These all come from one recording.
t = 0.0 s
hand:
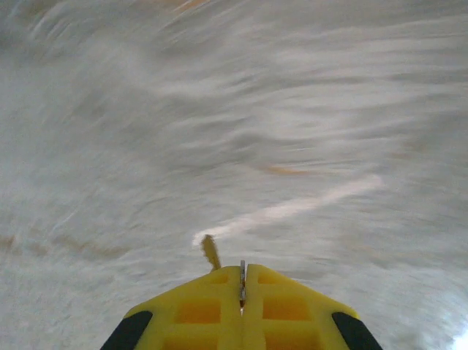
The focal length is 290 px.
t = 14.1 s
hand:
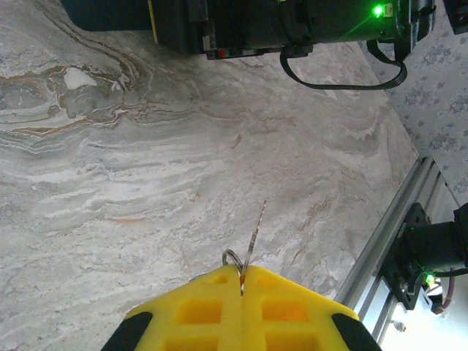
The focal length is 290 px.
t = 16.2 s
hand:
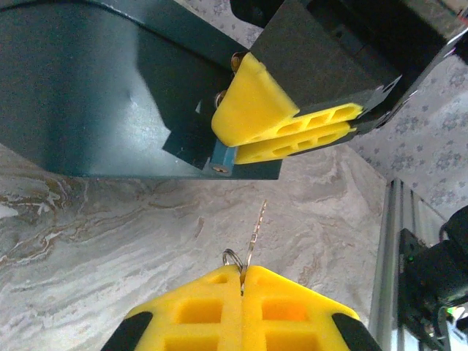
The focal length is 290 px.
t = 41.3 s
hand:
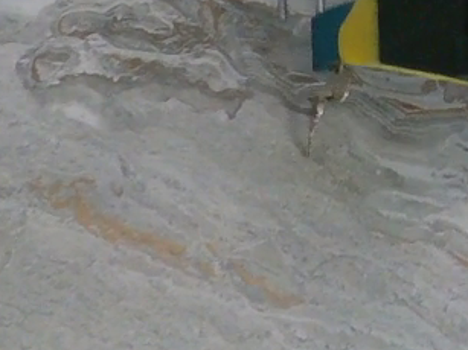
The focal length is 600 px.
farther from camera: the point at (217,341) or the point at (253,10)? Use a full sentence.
Between the point at (217,341) and the point at (253,10), the one lying at greater depth is the point at (253,10).
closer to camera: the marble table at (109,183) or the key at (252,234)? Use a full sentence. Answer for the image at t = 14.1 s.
Measured from the camera, the closer of the marble table at (109,183) and the key at (252,234) is the marble table.
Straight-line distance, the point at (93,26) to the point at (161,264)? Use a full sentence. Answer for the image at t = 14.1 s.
The distance from the point at (93,26) to the point at (161,264) is 193 mm.
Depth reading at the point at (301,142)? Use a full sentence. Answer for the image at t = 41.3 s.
From where the picture was taken, the point at (301,142) is about 284 mm away.
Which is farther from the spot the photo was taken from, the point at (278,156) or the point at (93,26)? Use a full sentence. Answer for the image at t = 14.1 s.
From the camera's viewpoint, the farther of the point at (278,156) and the point at (93,26) is the point at (278,156).
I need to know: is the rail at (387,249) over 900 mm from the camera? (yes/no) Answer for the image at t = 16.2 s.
No
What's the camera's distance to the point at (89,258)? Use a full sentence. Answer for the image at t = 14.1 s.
The estimated depth of the point at (89,258) from the camera is 180 mm.
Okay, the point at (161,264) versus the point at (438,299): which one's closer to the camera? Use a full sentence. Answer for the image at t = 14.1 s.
Looking at the point at (161,264) and the point at (438,299), the camera sits closer to the point at (161,264).
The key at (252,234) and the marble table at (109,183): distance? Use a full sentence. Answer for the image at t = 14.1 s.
The vector from the key at (252,234) to the marble table at (109,183) has a length of 132 mm.
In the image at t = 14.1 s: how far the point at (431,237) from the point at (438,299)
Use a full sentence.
A straight line from the point at (431,237) to the point at (438,299) would be 127 mm long.
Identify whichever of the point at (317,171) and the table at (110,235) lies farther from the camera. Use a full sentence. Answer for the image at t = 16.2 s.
Checking the point at (317,171) against the table at (110,235), the farther from the camera turns out to be the point at (317,171).
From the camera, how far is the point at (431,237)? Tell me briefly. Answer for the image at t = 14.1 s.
The scene depth at the point at (431,237) is 383 mm.
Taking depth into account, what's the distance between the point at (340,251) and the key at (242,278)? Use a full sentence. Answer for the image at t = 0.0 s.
The segment joining the point at (340,251) and the key at (242,278) has a length of 88 mm.
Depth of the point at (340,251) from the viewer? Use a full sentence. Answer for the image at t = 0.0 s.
Judging by eye, the point at (340,251) is 150 mm from the camera.
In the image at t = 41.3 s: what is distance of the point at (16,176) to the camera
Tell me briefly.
The point at (16,176) is at a depth of 246 mm.
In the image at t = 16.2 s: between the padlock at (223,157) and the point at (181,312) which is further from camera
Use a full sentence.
Ranking the padlock at (223,157) and the point at (181,312) by depth, the farther comes out as the padlock at (223,157).
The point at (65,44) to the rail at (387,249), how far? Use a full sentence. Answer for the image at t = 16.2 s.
The direct distance between the point at (65,44) and the rail at (387,249) works out to 463 mm.
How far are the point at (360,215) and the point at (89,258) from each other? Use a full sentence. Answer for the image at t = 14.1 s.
From the point at (360,215) to the point at (89,258) it is 338 mm.
